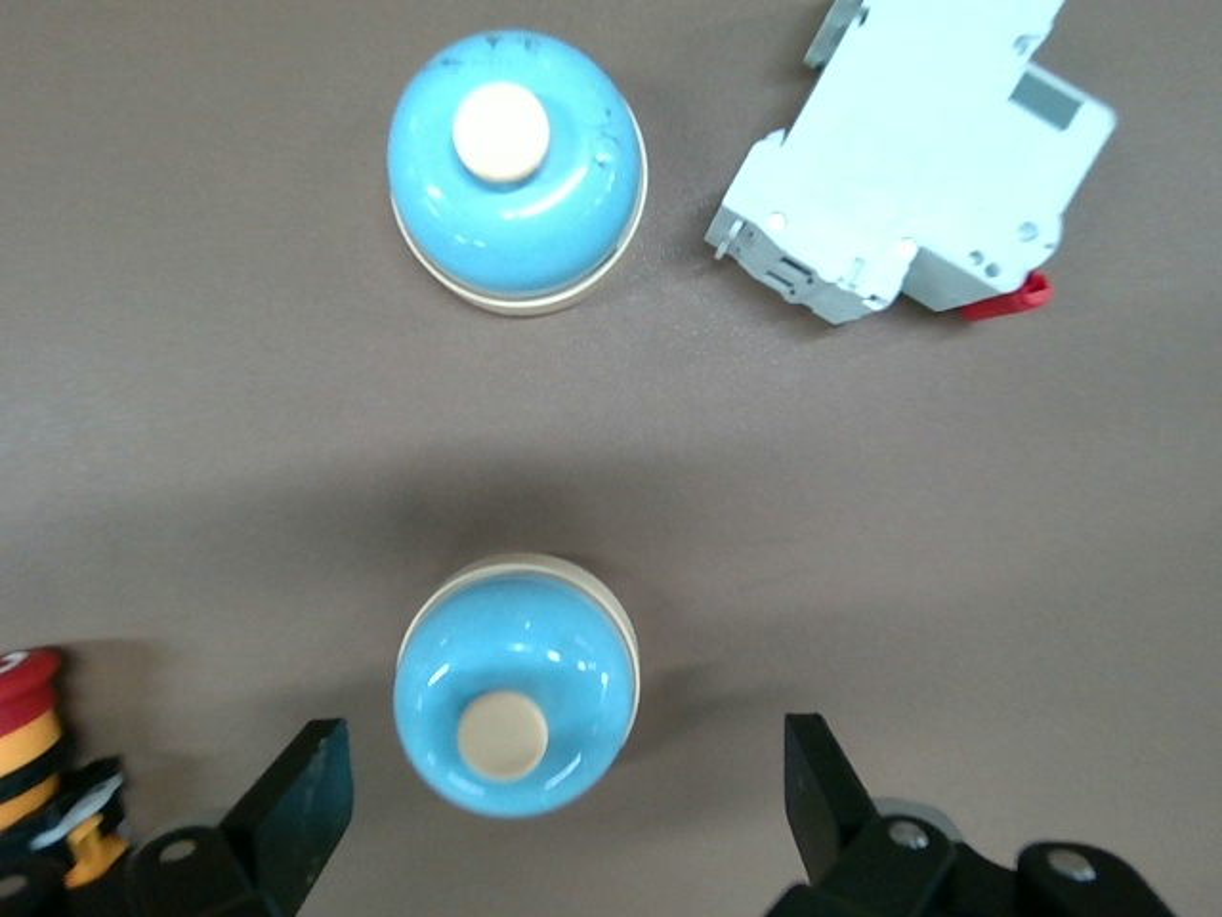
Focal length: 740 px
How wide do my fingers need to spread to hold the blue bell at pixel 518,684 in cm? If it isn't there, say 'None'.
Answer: 5.8
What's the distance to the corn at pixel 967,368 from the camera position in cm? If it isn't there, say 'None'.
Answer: None
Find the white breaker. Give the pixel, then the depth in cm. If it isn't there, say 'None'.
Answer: 921,161, 15.6 centimeters
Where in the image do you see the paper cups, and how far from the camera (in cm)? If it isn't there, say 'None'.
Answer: None
